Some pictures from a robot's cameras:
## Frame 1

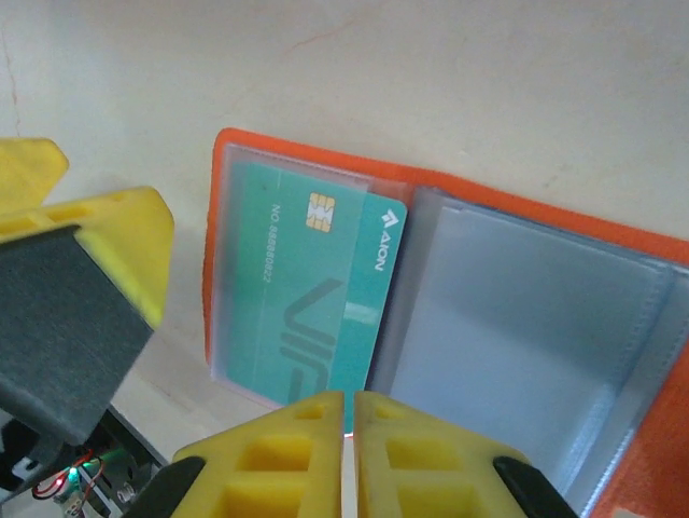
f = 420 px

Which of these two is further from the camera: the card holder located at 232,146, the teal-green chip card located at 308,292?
the card holder
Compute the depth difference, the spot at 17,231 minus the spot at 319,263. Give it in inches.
-1.6 inches
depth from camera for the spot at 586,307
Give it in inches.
4.1 inches
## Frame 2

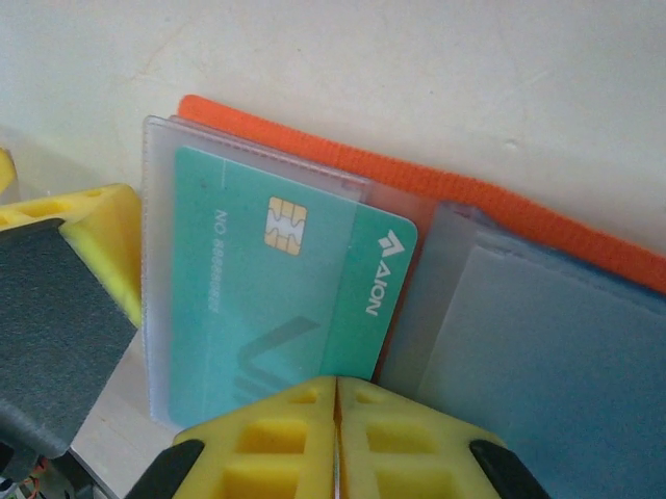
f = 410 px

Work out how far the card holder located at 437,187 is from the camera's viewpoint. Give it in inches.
3.0 inches
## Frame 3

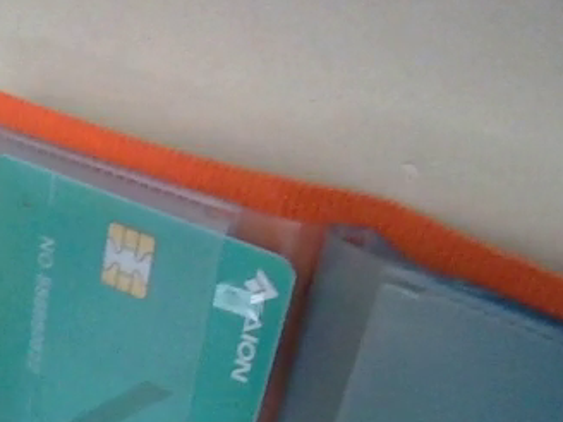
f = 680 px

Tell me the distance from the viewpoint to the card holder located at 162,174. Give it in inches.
4.2 inches
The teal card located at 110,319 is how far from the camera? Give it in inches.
4.3 inches
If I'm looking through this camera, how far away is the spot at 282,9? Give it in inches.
3.9 inches
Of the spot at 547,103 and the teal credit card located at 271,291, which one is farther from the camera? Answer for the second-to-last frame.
the teal credit card located at 271,291
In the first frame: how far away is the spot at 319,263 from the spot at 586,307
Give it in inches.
3.1 inches
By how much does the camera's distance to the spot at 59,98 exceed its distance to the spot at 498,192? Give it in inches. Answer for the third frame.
1.1 inches
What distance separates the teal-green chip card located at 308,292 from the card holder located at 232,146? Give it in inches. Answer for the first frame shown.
2.8 inches
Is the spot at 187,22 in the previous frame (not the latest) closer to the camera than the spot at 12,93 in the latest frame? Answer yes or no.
yes
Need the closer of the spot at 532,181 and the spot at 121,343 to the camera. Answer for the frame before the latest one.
the spot at 532,181
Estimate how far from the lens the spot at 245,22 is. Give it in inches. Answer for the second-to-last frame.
3.6 inches
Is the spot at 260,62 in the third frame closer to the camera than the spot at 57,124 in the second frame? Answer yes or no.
yes
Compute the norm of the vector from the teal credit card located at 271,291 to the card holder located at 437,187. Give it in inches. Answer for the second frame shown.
1.6 inches
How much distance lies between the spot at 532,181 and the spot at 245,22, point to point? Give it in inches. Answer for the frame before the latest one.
2.7 inches
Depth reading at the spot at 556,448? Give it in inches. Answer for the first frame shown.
4.6 inches
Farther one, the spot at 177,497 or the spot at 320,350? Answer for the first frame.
the spot at 320,350
